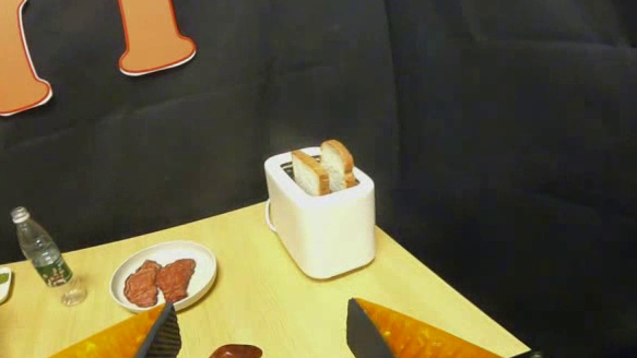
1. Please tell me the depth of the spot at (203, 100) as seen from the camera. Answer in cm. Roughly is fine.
About 67 centimeters
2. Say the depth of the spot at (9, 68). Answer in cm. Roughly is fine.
About 46 centimeters
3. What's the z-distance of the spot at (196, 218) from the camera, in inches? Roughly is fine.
About 31 inches
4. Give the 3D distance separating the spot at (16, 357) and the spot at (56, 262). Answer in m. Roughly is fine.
About 0.23 meters
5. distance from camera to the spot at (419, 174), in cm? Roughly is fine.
About 82 centimeters
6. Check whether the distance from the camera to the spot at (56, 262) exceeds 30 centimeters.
Yes
